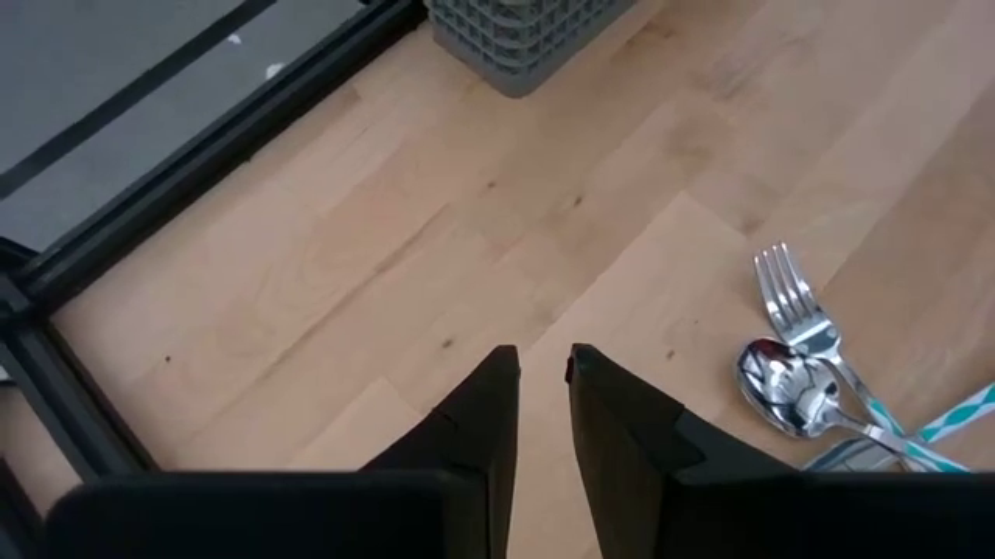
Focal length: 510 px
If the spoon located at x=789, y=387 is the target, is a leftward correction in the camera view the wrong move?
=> yes
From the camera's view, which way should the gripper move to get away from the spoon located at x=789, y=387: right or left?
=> left
